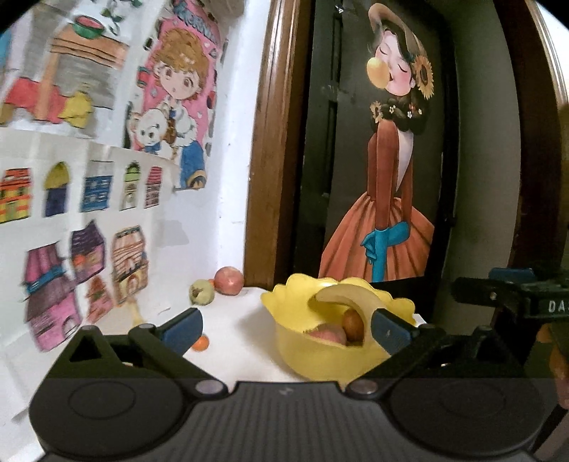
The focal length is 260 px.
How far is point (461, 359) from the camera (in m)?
0.065
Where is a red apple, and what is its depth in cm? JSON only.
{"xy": [229, 280], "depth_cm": 55.8}
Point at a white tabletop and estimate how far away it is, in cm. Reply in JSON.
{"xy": [242, 342], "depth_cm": 40.7}
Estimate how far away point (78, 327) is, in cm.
22.4
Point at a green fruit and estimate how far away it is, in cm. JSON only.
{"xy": [202, 291], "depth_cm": 49.8}
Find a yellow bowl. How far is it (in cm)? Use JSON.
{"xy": [319, 359], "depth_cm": 27.9}
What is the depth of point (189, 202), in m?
0.468
